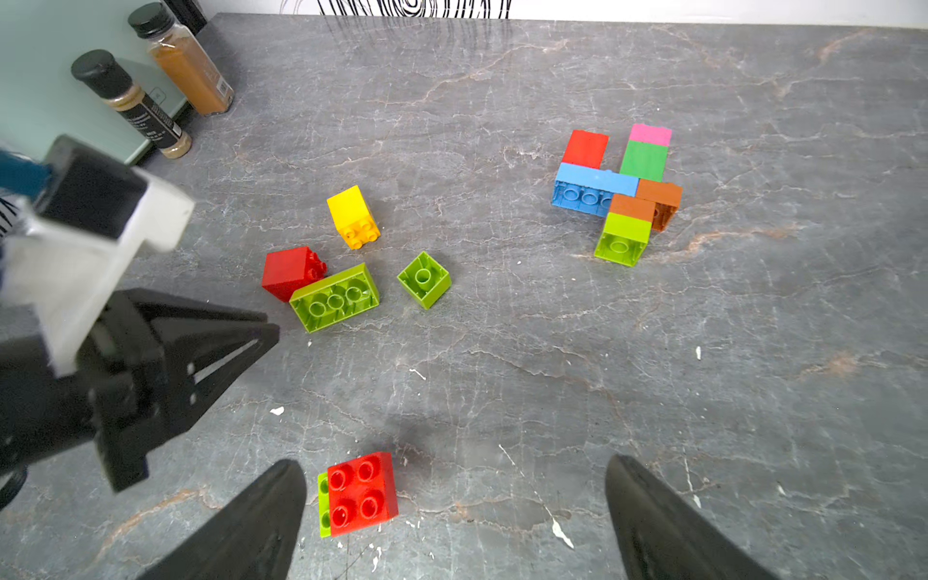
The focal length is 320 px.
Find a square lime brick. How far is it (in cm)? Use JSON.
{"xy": [423, 279], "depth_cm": 27.7}
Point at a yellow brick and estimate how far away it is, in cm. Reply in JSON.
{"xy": [353, 218], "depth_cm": 29.2}
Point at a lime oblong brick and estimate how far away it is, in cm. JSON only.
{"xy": [343, 295], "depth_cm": 27.1}
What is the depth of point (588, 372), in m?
0.239
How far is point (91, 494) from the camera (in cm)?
25.4
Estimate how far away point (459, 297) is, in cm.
28.0
